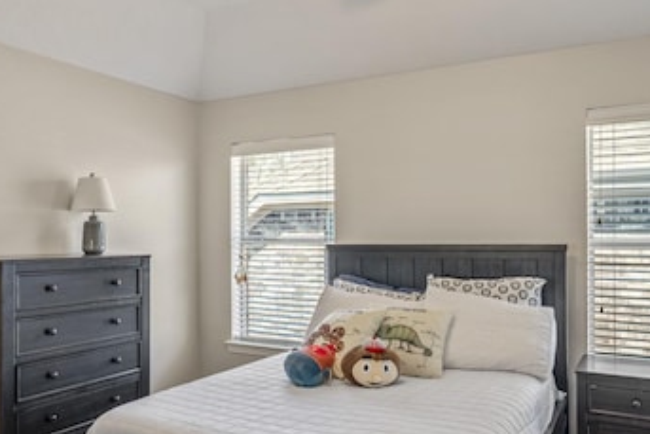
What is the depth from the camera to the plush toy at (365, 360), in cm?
252.1
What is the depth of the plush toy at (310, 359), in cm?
254.7
